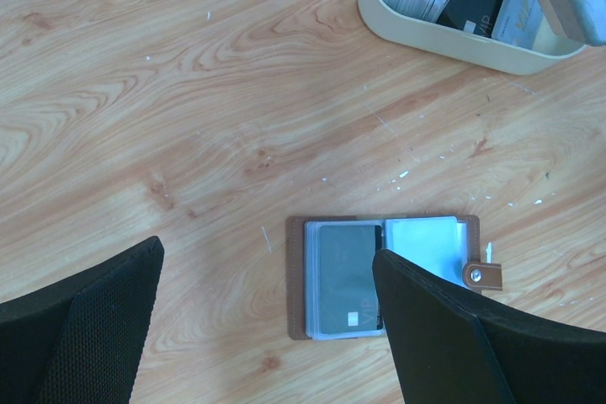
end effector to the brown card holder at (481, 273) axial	6.2 centimeters.
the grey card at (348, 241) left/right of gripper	Right.
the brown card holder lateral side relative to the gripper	Right.
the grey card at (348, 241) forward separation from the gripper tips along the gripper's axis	8.6 centimeters.
